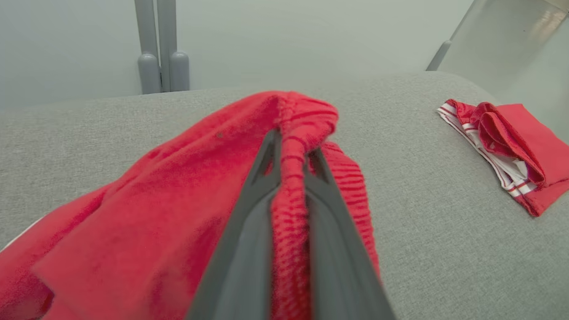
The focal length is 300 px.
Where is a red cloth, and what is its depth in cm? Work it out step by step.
Position in the image: (514, 141)
Endpoints: (481, 103), (561, 193)
Apparent span = sqrt((561 - 481)^2 + (193 - 103)^2) = 120 px
Real span: about 16.5 cm
Distance = focal length * real span / apparent span = 300 * 16.5 / 120 = 41.2 cm
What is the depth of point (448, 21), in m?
1.023
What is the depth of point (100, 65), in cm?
63.8
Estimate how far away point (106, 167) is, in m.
0.296
